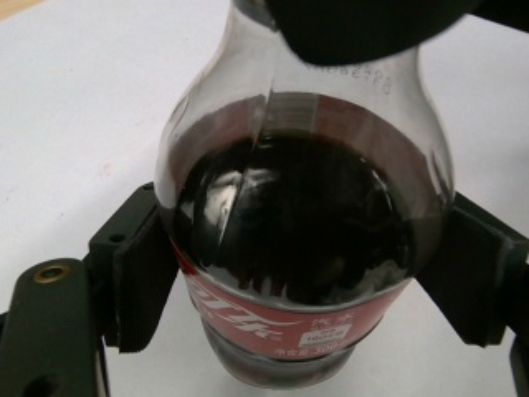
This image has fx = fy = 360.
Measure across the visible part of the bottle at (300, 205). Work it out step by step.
Physical size: about 6.4 cm
Edges: (158, 161), (434, 247)
Size in pixels = sqrt((434 - 158)^2 + (247 - 161)^2) = 289 px
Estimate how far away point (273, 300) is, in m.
0.069
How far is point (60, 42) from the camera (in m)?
0.326
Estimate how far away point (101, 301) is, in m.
0.073
